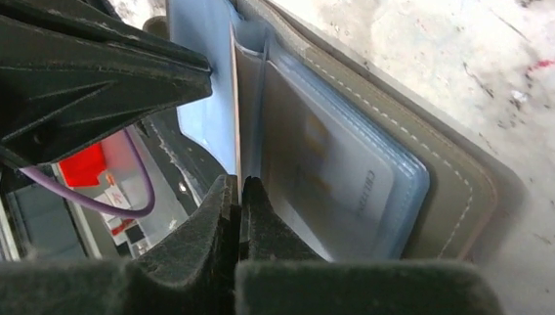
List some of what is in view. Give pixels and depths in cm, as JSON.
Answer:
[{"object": "pale card", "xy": [350, 177], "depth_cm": 11.5}]

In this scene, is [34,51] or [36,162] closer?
[34,51]

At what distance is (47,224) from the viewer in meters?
1.981

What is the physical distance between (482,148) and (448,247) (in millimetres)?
26

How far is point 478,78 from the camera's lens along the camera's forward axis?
0.082 m

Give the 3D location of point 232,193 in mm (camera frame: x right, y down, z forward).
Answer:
(-13, 10, 123)

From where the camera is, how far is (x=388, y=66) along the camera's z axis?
3.93 inches

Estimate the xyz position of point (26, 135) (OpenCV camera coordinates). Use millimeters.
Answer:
(-98, -9, 161)

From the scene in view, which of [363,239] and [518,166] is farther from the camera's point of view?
[363,239]

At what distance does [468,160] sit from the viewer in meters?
0.090

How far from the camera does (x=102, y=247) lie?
1.924 metres

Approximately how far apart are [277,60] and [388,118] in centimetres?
4.0

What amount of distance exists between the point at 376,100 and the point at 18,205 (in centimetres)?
233.5

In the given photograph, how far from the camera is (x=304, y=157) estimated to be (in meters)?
0.130

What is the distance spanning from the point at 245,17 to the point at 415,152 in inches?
2.87

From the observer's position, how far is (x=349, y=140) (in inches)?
4.33

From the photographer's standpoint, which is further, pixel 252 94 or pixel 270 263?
pixel 252 94

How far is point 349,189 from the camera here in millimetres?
117
